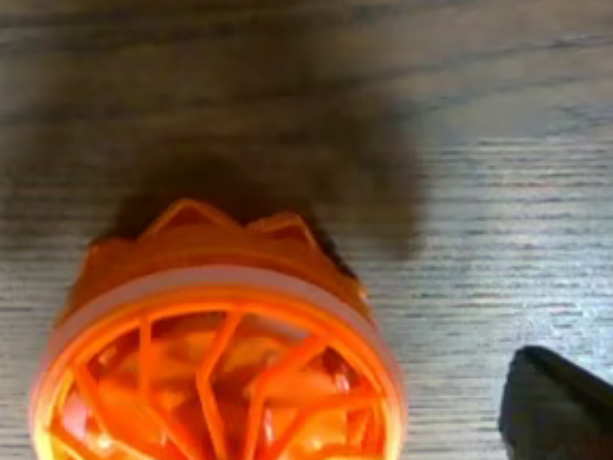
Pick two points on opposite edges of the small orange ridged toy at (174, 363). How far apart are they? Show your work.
Real span ≈ 4.6 cm
Opposite edges: (46, 363), (394, 363)
Span in the image = 394 − 46 = 348 px
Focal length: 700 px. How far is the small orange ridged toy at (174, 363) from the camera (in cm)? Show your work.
Distance from the camera = focal length × real span / span in the image = 700 × 4.6 / 348 = 9.3 cm
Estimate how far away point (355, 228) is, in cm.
11.0
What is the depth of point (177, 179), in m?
0.107
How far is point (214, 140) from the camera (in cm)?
10.4
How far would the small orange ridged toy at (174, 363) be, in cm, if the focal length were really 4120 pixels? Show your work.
Distance from the camera = focal length × real span / span in the image = 4120 × 4.6 / 348 = 54.5 cm
